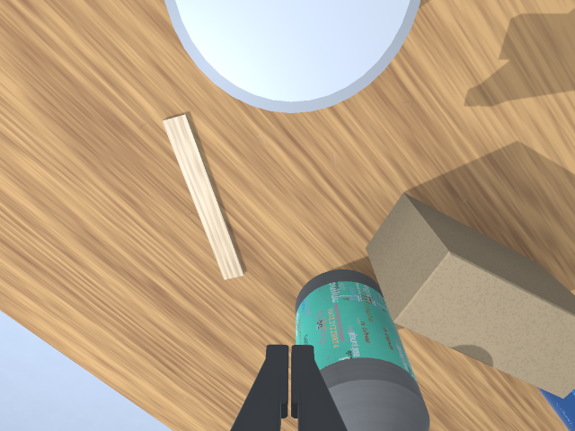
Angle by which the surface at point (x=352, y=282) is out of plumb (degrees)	1 deg
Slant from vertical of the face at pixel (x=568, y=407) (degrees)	0 deg
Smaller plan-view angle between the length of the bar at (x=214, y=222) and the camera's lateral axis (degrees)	75 deg
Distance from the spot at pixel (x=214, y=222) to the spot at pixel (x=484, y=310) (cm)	16 centimetres
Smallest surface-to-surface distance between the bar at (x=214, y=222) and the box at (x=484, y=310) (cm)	9 centimetres
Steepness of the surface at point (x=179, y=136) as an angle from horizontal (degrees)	0 deg
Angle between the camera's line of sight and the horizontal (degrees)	66 deg
